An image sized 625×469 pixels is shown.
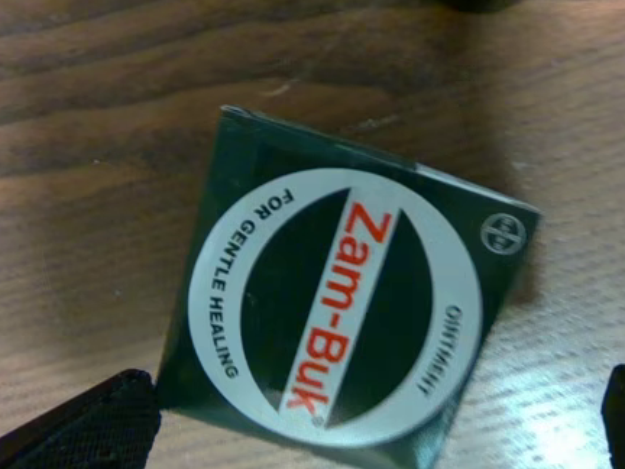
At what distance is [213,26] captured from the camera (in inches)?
4.29

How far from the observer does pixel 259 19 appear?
10.7cm

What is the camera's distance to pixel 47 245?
0.124 meters

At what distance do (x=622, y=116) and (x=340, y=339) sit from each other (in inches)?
3.26

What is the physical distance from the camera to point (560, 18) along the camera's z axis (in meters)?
0.099

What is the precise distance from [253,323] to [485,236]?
1.85 inches

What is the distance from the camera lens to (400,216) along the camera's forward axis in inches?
3.38

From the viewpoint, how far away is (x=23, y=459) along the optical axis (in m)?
0.068

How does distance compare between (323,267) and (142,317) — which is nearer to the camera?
(323,267)

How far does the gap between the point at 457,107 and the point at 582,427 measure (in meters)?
0.089

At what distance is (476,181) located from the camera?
0.108 meters

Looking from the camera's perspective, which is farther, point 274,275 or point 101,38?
point 101,38

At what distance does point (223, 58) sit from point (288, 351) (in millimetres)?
67

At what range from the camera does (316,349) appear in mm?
92

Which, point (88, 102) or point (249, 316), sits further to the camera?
point (88, 102)

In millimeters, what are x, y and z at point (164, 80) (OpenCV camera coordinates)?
(-34, -36, 112)

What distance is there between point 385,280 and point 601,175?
6.2 centimetres

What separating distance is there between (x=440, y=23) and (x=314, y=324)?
0.072 m

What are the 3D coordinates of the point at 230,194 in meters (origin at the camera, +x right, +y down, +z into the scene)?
(-0.015, -0.007, 0.089)

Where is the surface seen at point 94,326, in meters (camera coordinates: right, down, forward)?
(-0.054, 0.023, 0.126)

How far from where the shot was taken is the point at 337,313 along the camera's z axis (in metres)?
0.090
